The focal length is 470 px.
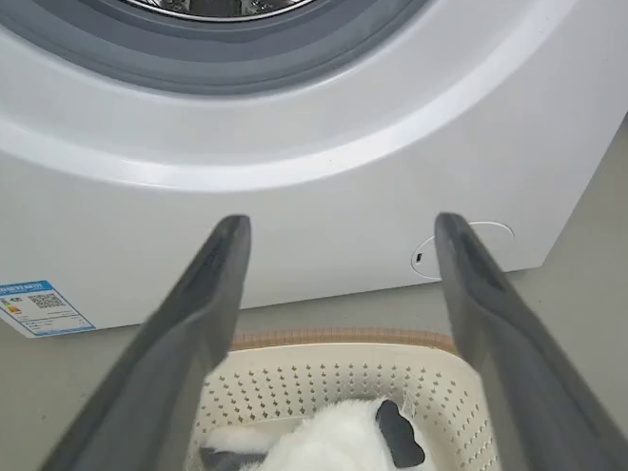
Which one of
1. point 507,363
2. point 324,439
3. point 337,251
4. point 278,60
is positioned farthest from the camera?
point 337,251

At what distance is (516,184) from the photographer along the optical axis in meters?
0.415

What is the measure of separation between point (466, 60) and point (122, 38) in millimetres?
242

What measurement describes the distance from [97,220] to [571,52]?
393 millimetres

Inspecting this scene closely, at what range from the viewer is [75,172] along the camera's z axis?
360 mm

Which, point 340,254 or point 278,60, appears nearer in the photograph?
point 278,60

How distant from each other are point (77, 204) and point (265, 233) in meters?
0.155

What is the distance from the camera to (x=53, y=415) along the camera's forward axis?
1.750 ft

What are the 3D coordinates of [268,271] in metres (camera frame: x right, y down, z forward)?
(-0.047, 0.038, 0.490)

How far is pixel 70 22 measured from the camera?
0.963ft

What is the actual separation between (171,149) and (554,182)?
0.341 metres

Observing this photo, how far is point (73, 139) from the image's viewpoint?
0.356m

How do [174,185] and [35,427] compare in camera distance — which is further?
[35,427]

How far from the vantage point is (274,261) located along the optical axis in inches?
18.75

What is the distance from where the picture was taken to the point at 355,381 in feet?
1.399

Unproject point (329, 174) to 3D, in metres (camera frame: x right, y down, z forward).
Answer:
(0.012, -0.050, 0.381)

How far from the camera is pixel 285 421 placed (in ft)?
1.580
